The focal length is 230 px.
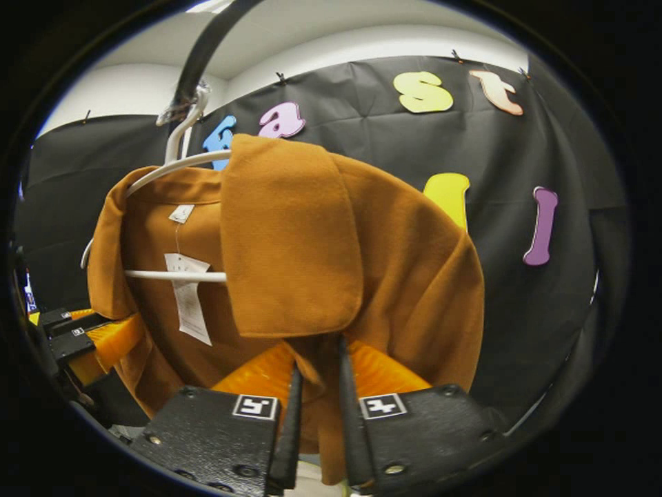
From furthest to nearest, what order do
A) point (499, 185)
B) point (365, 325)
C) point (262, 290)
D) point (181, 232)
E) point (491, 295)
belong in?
point (491, 295)
point (499, 185)
point (181, 232)
point (365, 325)
point (262, 290)

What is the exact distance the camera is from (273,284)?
10.2 cm

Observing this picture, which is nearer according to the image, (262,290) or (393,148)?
(262,290)

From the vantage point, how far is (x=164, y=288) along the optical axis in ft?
0.52

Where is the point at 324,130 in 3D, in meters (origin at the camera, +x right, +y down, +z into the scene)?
(-0.018, -0.492, 0.705)

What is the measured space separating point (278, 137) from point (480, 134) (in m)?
0.75

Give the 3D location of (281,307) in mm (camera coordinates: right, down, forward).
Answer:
(-24, 32, 100)

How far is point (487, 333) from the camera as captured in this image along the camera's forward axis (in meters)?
0.58

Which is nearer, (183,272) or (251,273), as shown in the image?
(251,273)

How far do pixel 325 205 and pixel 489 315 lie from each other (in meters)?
0.77

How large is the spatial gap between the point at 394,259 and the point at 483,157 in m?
0.67

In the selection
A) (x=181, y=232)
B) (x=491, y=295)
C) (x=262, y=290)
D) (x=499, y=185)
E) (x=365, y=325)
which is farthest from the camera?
(x=491, y=295)

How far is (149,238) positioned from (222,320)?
0.11 m

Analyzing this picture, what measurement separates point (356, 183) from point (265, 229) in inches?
2.20

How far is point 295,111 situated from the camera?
2.383ft

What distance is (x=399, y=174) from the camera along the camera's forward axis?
637 millimetres

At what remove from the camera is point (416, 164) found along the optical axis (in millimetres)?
607

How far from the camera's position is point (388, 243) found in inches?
4.79

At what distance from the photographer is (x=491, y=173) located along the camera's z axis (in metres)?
0.50

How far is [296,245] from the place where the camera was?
10.6 cm

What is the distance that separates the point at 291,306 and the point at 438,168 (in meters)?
0.67

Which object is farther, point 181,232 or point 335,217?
point 181,232

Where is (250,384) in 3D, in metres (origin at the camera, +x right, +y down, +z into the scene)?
(-0.035, 0.069, 0.076)
